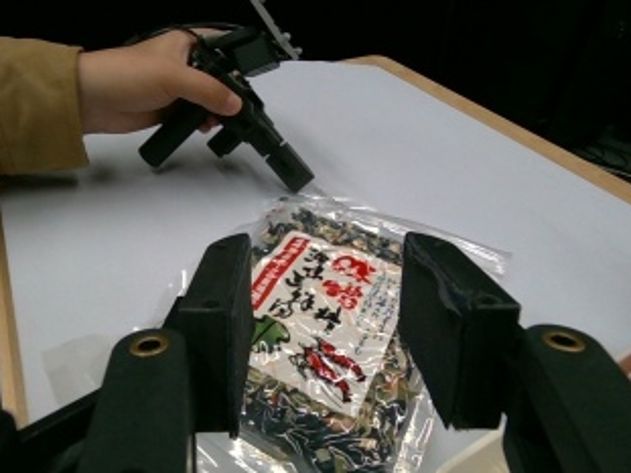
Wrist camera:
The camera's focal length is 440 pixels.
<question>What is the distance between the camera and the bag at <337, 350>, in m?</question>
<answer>0.260 metres</answer>
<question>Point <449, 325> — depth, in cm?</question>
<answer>7.8 centimetres</answer>
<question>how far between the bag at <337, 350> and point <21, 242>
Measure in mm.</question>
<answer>258 millimetres</answer>
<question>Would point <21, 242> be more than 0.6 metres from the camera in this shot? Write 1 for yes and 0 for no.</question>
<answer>0</answer>
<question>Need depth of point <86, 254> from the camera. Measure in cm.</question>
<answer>32.3 centimetres</answer>
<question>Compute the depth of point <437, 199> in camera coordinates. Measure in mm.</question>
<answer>409 millimetres</answer>
